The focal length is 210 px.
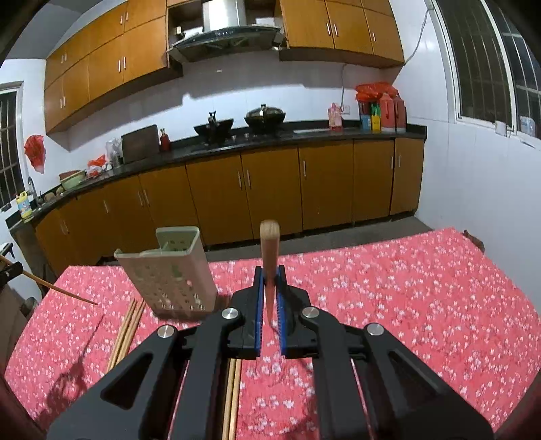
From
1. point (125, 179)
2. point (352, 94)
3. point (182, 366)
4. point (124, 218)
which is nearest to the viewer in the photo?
point (182, 366)

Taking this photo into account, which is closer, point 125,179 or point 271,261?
point 271,261

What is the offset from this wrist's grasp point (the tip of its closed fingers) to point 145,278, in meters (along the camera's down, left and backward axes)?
(0.049, 0.185, -0.130)

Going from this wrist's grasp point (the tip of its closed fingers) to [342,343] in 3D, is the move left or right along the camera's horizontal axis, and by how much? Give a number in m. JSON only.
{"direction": "right", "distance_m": 0.024}

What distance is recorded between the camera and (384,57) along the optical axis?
118.3cm

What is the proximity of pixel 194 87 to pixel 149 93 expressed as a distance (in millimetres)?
468

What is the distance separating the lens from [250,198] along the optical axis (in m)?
1.435

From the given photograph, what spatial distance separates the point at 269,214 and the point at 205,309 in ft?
4.042

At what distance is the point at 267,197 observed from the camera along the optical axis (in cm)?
144.9

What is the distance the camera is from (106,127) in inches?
59.11

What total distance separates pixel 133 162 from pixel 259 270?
197.6cm

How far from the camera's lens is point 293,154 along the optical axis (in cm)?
132.8

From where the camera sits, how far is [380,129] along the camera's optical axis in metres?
1.568

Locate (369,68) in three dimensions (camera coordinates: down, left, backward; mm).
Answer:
(-1540, -1007, -1526)

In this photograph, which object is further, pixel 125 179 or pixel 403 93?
pixel 403 93

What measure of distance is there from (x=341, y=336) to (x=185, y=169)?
55.52 inches

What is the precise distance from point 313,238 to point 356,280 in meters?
1.271

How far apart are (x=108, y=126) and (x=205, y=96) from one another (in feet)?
3.641

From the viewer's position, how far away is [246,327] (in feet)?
0.241

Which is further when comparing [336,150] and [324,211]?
[324,211]

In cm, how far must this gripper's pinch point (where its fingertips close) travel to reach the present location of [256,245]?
149.6

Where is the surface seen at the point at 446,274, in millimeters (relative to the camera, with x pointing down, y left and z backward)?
(113, -364, -307)

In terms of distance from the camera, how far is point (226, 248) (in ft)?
5.270

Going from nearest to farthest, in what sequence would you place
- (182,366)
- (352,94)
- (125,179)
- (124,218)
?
(182,366) < (125,179) < (124,218) < (352,94)

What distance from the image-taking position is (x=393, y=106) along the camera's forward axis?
136.9 centimetres

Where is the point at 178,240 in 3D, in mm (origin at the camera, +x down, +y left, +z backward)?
(32, 140, -296)

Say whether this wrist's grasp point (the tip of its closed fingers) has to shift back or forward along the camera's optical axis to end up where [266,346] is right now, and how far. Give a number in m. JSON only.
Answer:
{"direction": "forward", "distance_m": 0.127}
